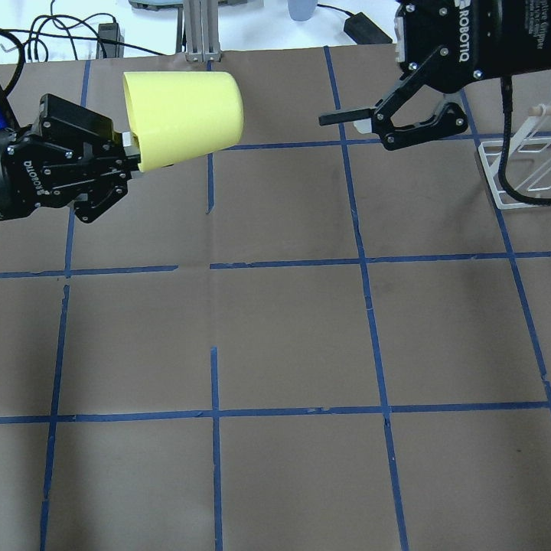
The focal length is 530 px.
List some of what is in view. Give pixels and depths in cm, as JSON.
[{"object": "blue cup on desk", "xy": [301, 10], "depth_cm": 118.0}, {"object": "aluminium frame post", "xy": [202, 36], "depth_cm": 100.5}, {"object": "black power adapter", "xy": [359, 26], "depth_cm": 116.1}]
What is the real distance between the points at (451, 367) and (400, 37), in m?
0.570
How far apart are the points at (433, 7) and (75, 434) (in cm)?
68.4
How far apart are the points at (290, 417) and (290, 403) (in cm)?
2.0
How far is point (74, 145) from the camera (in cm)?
43.5
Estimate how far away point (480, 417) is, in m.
0.766
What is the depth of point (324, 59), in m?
1.052
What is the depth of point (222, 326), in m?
0.838
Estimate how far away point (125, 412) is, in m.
0.794
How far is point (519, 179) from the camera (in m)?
0.904
